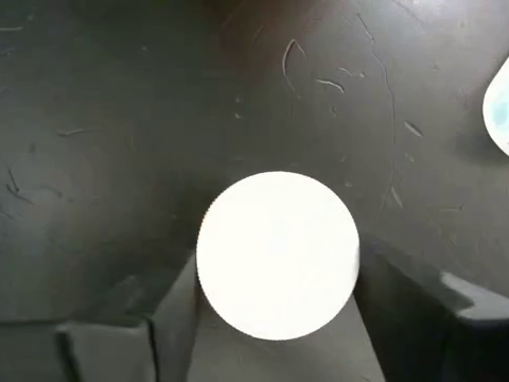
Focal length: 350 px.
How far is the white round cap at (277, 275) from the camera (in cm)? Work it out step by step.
Real size ≈ 4.3 cm
Edges: (277, 172), (277, 339)
Apparent size = 339 − 172 = 167 px
Distance from the camera = focal length × real size ÷ apparent size = 350 × 4.3 ÷ 167 = 9.0 cm
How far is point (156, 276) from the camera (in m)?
0.074
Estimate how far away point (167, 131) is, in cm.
15.7
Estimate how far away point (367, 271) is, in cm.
8.9
